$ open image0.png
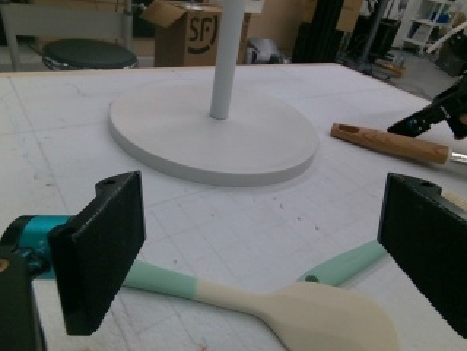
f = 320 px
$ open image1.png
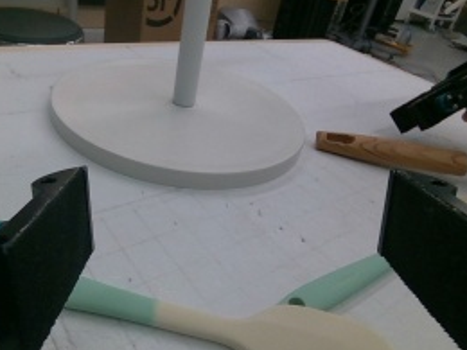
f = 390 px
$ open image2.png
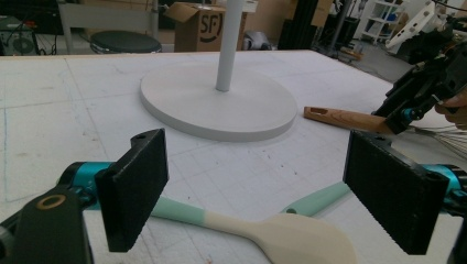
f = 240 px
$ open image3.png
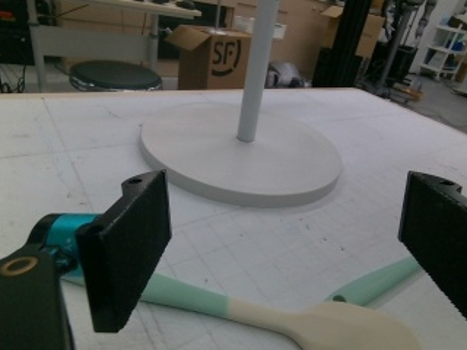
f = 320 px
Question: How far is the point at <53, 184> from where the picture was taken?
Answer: approximately 242 millimeters

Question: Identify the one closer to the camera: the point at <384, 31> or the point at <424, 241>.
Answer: the point at <424, 241>

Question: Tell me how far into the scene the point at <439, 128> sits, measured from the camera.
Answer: approximately 530 millimeters

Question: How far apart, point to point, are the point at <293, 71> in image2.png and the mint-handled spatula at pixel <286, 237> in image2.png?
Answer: approximately 388 millimeters

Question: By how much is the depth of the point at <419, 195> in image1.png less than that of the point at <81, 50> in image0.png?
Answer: 1029 millimeters

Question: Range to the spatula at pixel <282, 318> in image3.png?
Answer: approximately 165 millimeters

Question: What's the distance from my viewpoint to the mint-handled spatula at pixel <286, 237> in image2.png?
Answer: approximately 161 millimeters

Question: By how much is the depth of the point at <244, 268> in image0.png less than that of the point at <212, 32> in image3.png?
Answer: 1505 millimeters

